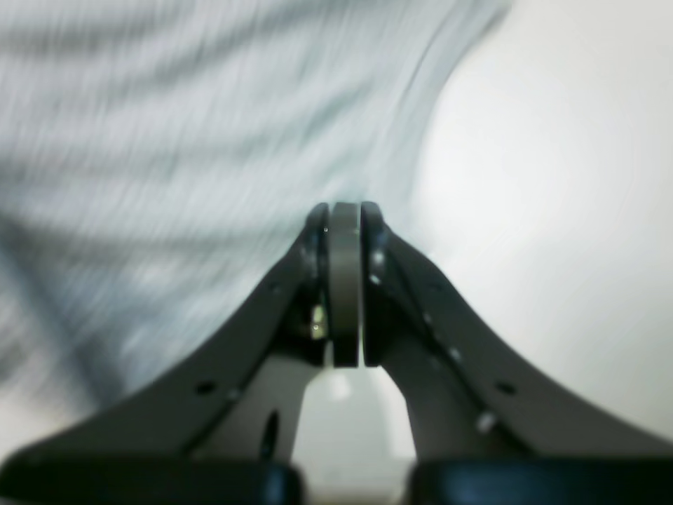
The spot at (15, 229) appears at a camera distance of 0.187 metres.
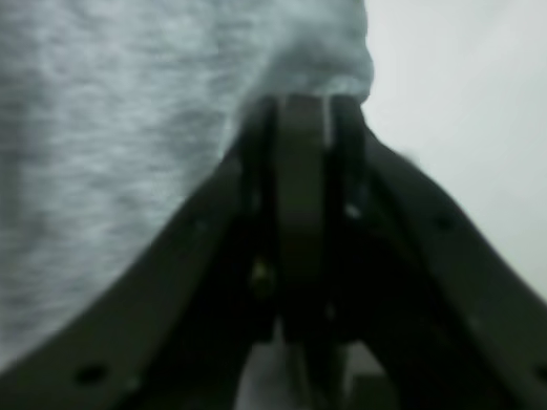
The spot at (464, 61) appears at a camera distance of 0.123 metres.
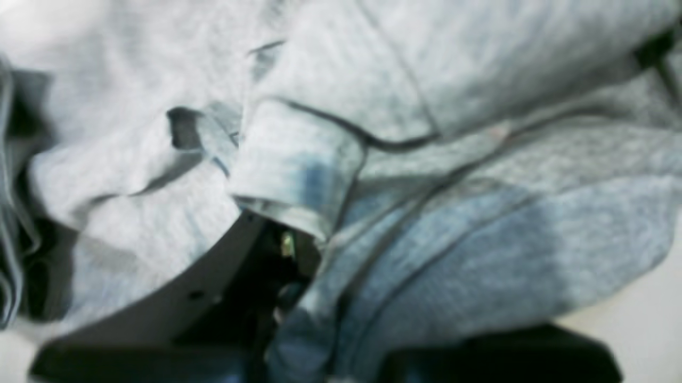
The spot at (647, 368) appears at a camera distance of 0.107 metres.
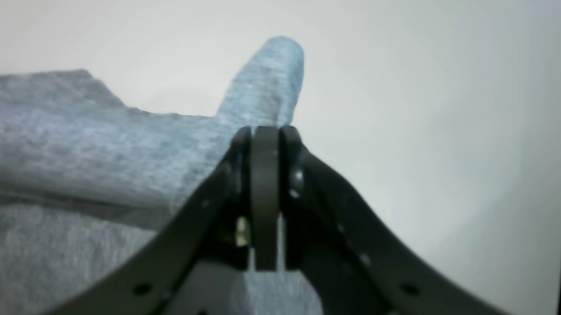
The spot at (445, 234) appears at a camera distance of 0.302 metres.
